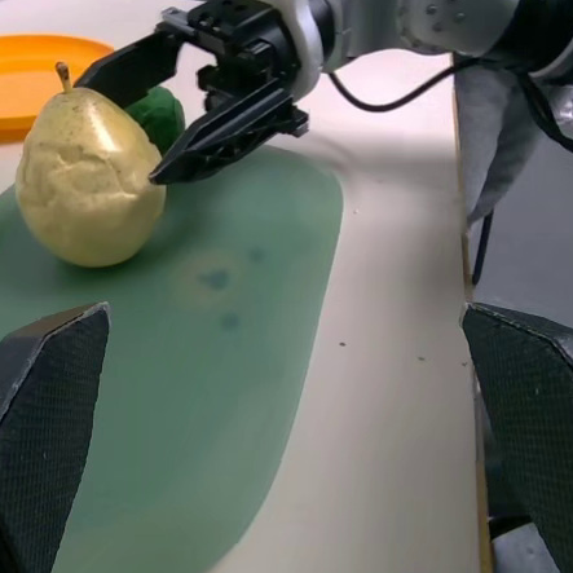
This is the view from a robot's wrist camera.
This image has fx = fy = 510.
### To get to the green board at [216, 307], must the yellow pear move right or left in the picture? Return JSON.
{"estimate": "right"}

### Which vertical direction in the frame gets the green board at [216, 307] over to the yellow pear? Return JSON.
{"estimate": "up"}

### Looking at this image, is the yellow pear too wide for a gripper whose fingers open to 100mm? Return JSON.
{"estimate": false}

